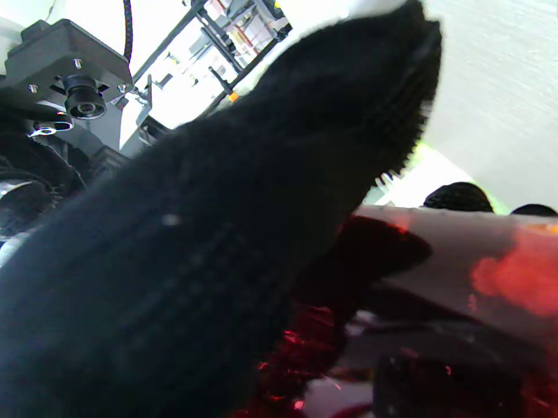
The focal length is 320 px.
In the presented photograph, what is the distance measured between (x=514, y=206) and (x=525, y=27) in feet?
0.951

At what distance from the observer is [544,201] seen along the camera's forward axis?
0.352 metres

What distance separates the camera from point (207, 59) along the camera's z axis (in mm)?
1847

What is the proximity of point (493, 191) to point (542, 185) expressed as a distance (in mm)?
130

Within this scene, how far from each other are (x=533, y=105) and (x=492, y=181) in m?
0.198

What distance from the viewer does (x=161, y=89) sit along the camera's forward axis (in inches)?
79.57

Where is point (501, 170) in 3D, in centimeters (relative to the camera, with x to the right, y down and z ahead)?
(28.9, -4.9, 39.6)

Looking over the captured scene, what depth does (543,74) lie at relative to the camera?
233 millimetres

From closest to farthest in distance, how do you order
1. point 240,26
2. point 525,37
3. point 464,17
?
point 525,37, point 464,17, point 240,26

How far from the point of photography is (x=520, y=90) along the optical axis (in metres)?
0.267

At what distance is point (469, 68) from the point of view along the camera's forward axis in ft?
1.023

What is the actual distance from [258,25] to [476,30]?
169.3 cm

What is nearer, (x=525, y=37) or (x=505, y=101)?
(x=525, y=37)

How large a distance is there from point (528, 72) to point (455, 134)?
203 mm

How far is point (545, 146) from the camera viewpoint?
287 millimetres

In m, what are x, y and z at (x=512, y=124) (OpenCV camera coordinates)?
(0.237, -0.086, 0.311)

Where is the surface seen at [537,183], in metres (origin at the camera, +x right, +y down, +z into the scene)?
(0.292, -0.029, 0.340)

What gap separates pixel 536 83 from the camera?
246 mm

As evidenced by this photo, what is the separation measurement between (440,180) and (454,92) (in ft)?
0.668

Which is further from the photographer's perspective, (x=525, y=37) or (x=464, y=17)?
(x=464, y=17)

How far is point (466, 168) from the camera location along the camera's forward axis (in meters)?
0.487

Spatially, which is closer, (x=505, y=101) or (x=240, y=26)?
(x=505, y=101)

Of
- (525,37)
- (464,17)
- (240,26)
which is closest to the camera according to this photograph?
(525,37)
